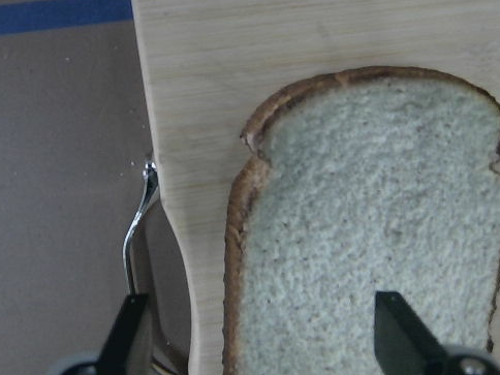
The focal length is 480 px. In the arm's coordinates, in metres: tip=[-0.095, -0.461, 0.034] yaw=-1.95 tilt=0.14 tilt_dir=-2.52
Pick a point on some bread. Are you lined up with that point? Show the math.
Bread: pixel (378, 232)
Spot straight below the gripper: (253, 293)
Error right in the image ≈ 0.047 m
Error up in the image ≈ 0.020 m
Image right, in the arm's axes = (cos(yaw), sin(yaw)) = (cos(-1.95), sin(-1.95)) = (-0.370, -0.929)
Image up, in the arm's axes = (-sin(yaw), cos(yaw)) = (0.929, -0.370)
Move = error right × image right + error up × image up = 0.047 × (-0.370, -0.929) + 0.020 × (0.929, -0.370) = (0.001, -0.051) m
Target = tip + move = (-0.095, -0.461) + (0.001, -0.051) = (-0.094, -0.512) m
Distance to move = √(0.001² + (-0.051)²) = 0.051 m
Lined up (within 0.02 m)? 0.051 ≥ 0.02, so no
